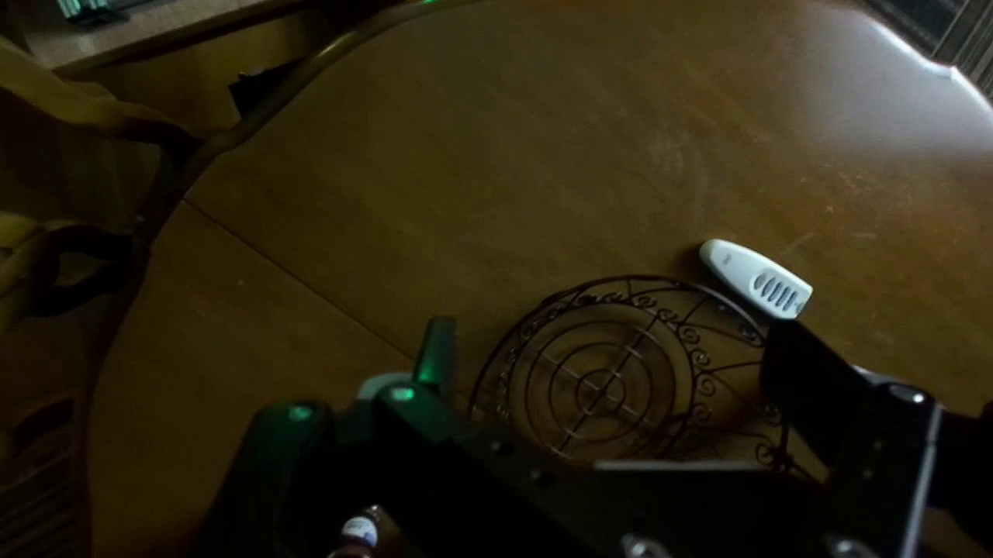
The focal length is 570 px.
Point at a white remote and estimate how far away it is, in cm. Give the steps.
Pixel: (763, 281)
Endpoints: (741, 294), (765, 257)
Size in pixels = √((765 − 741)² + (294 − 257)²) = 44 px
Actual size ≈ 4.5 cm
Distance = focal length × actual size / size in pixels = 570 × 4.5 / 44 = 58.3 cm
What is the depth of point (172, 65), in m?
1.143
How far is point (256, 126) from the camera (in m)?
0.530
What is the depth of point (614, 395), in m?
0.617
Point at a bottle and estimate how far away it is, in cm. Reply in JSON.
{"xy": [360, 532], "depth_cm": 55.2}
